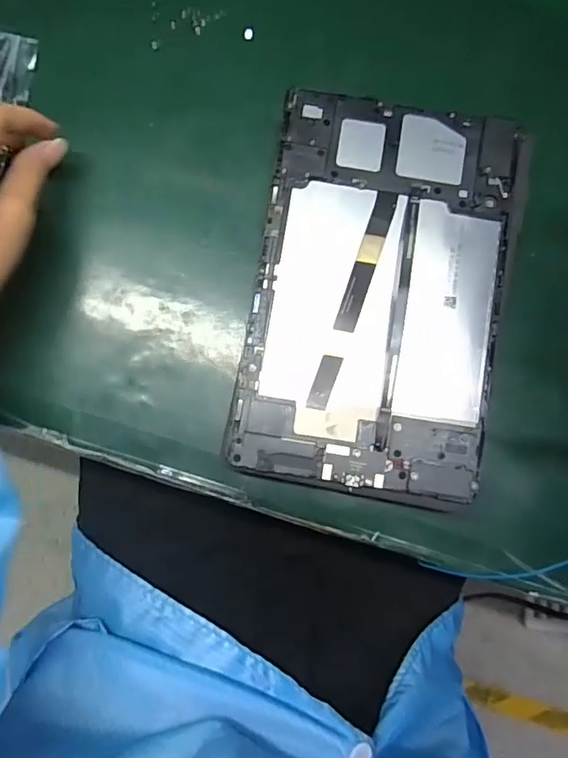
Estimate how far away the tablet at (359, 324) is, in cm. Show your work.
Endpoints: (408, 108), (346, 491)
Real span ≈ 23.9 cm
Span in the image = √((408 - 346)² + (491 - 108)²) = 388 px
Focal length ≈ 530 px
Distance from the camera = focal length × real span / span in the image = 530 × 23.9 / 388 = 32.6 cm
